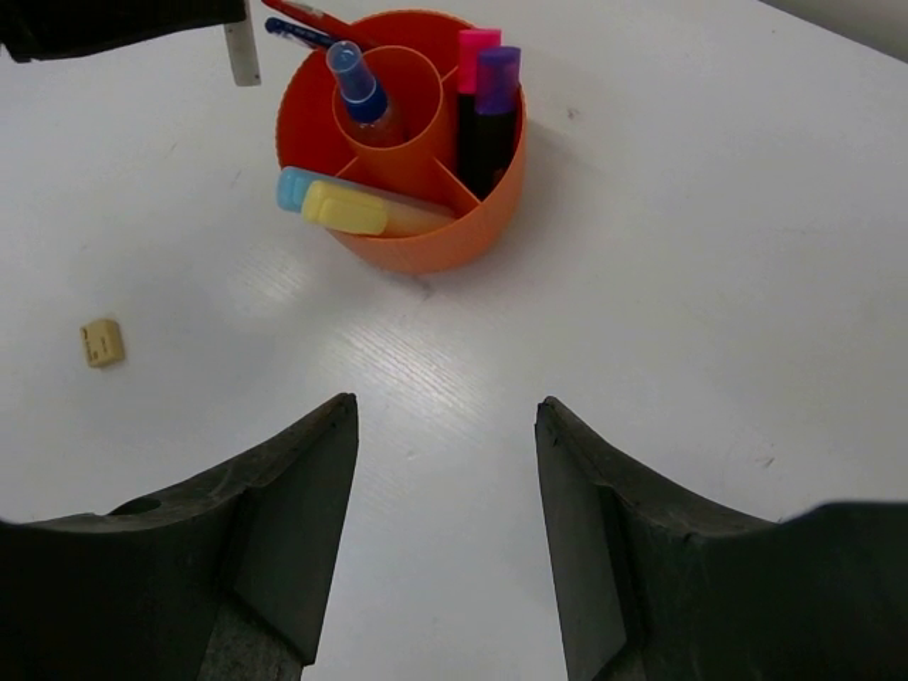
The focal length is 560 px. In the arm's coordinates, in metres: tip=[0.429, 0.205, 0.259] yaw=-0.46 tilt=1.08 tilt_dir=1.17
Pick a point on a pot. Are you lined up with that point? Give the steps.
Pot: pixel (433, 250)
Where the gripper would land if lowered straight down: (501, 436)
Offset right in the picture: about -0.035 m
Offset up in the picture: about 0.107 m
Picture right, in the arm's axes = (cos(yaw), sin(yaw)) = (cos(-0.46), sin(-0.46)) = (0.896, -0.444)
Picture up, in the arm's axes = (-sin(yaw), cos(yaw)) = (0.444, 0.896)
Move = offset right * picture right + offset up * picture up = -0.035 * (0.896, -0.444) + 0.107 * (0.444, 0.896) = (0.016, 0.111) m
Target = tip + move = (0.429, 0.205) + (0.016, 0.111) = (0.445, 0.316) m
Distance to move = sqrt(0.016^2 + 0.111^2) = 0.112 m
Lined up (within 0.02 m)? 0.112 >= 0.02, so no
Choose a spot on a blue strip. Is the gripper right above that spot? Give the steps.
Blue strip: pixel (291, 187)
Where the gripper would land if lowered straight down: (501, 436)
Offset right in the picture: about -0.102 m
Offset up in the picture: about 0.126 m
Picture right, in the arm's axes = (cos(yaw), sin(yaw)) = (cos(-0.46), sin(-0.46)) = (0.896, -0.444)
Picture up, in the arm's axes = (-sin(yaw), cos(yaw)) = (0.444, 0.896)
Move = offset right * picture right + offset up * picture up = -0.102 * (0.896, -0.444) + 0.126 * (0.444, 0.896) = (-0.035, 0.158) m
Target = tip + move = (0.429, 0.205) + (-0.035, 0.158) = (0.394, 0.363) m
Distance to move = sqrt((-0.035)^2 + 0.158^2) = 0.162 m
Lined up (within 0.02 m)? 0.162 >= 0.02, so no
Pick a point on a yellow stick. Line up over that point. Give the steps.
Yellow stick: pixel (355, 210)
Where the gripper would land if lowered straight down: (501, 436)
Offset right in the picture: about -0.069 m
Offset up in the picture: about 0.115 m
Picture right, in the arm's axes = (cos(yaw), sin(yaw)) = (cos(-0.46), sin(-0.46)) = (0.896, -0.444)
Picture up, in the arm's axes = (-sin(yaw), cos(yaw)) = (0.444, 0.896)
Move = offset right * picture right + offset up * picture up = -0.069 * (0.896, -0.444) + 0.115 * (0.444, 0.896) = (-0.011, 0.134) m
Target = tip + move = (0.429, 0.205) + (-0.011, 0.134) = (0.418, 0.339) m
Distance to move = sqrt((-0.011)^2 + 0.134^2) = 0.134 m
Lined up before the move (within 0.02 m)? 0.134 >= 0.02, so no
